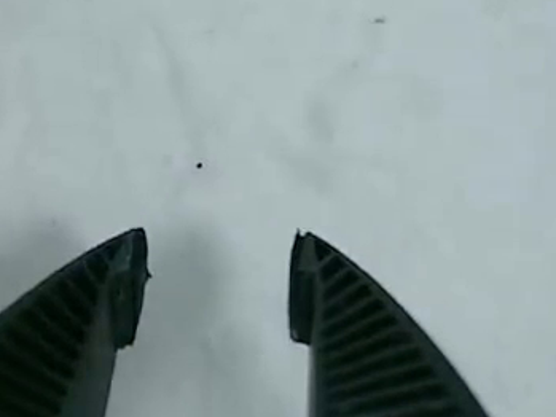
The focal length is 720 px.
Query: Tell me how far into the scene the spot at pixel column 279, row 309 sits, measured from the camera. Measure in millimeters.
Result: Roughly 170 mm.
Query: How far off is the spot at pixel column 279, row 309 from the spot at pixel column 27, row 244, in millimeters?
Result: They're about 60 mm apart.
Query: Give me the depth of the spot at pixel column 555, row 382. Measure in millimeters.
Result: It's 182 mm away.
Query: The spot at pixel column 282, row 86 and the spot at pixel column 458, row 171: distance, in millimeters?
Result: Around 49 mm, point to point.
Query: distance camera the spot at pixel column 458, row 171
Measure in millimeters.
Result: I'd say 188 mm.
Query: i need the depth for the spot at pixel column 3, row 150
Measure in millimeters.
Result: 163 mm.
